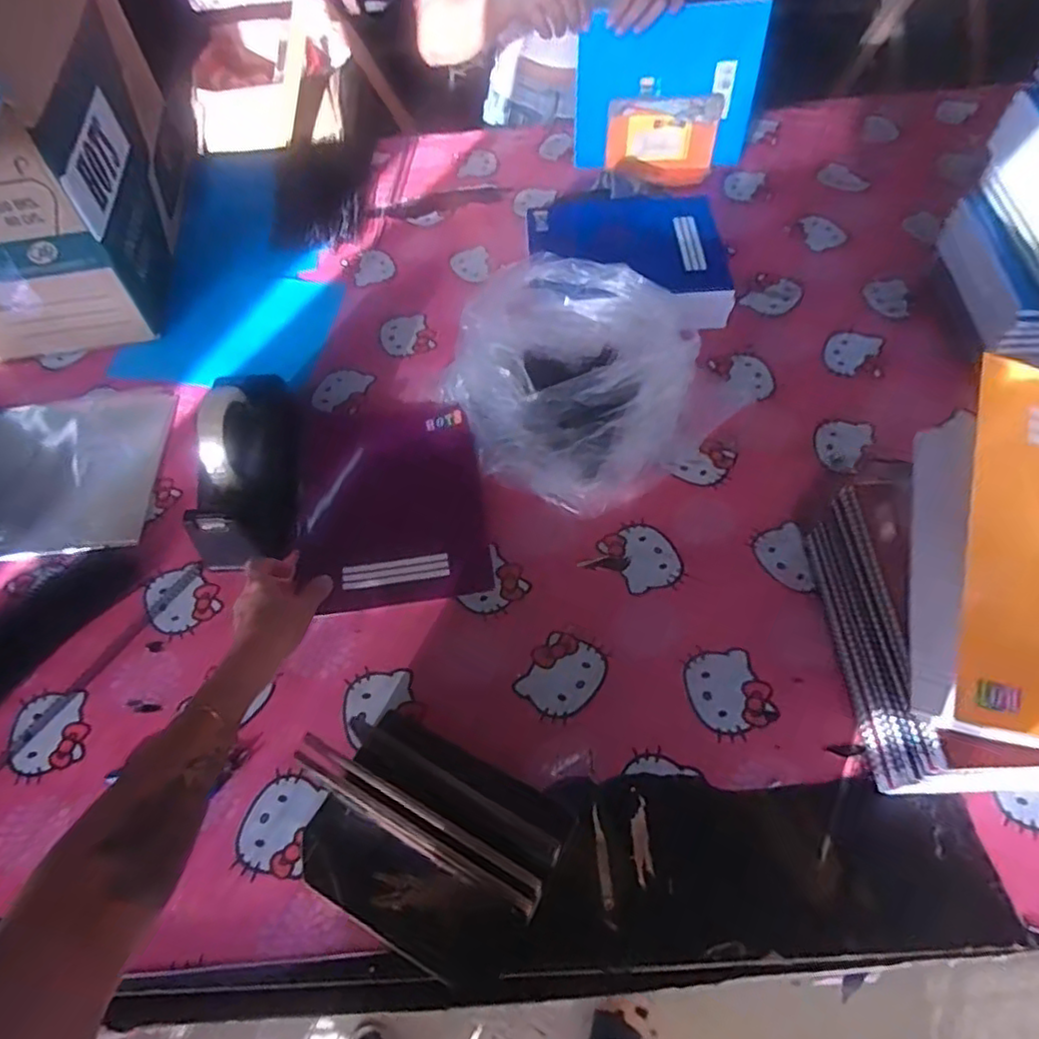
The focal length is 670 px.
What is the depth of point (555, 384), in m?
0.717
